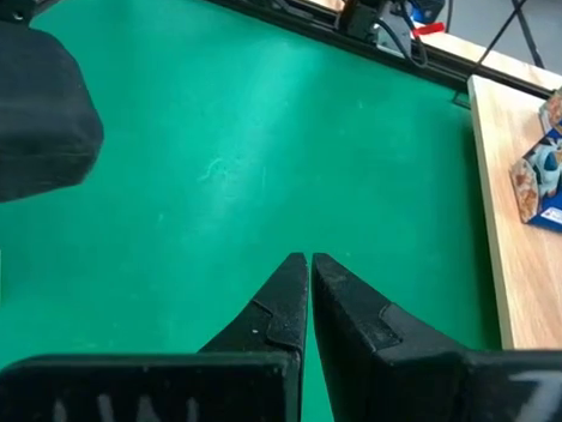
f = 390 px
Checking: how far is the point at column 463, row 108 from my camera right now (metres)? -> Roughly 0.529 metres.
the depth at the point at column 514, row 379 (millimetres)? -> Roughly 34 millimetres.
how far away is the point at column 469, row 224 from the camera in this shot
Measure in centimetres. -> Roughly 39.5 centimetres.
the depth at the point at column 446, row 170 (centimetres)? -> Roughly 43.9 centimetres.
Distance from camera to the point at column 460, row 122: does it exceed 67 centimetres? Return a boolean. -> False
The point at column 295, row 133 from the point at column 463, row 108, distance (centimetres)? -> Roughly 26.4 centimetres.
